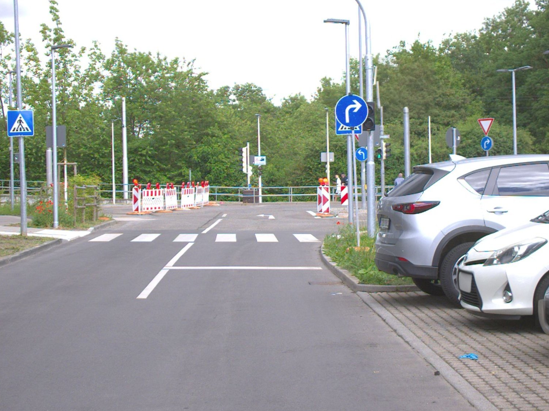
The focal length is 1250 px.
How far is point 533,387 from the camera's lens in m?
8.91

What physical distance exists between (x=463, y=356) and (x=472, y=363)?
1.44 feet

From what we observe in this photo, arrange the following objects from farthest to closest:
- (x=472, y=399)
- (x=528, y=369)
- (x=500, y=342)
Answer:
(x=500, y=342), (x=528, y=369), (x=472, y=399)

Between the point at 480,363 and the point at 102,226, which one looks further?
the point at 102,226

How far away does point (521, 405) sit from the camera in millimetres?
8215

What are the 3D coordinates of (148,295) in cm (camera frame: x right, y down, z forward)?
(-164, 117, 1624)

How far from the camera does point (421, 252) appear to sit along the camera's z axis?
542 inches

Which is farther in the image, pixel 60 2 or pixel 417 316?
pixel 60 2

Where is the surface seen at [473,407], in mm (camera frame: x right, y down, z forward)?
(1317, 1331, 8315)

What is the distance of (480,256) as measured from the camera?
1194 cm

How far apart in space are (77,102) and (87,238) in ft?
28.9

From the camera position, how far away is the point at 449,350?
1091cm

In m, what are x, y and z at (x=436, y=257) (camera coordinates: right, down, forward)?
(1.76, 0.56, 13.64)

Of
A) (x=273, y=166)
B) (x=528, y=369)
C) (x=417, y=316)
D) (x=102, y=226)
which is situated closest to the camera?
(x=528, y=369)

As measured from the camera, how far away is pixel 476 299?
1214 cm

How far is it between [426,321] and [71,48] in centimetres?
2831

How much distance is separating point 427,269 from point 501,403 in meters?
5.42

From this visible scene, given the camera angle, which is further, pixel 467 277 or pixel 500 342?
pixel 467 277

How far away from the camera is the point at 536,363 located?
9948mm

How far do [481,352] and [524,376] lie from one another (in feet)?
4.26

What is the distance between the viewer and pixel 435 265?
44.8 ft

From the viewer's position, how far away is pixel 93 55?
39535mm

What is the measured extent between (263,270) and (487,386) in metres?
12.1
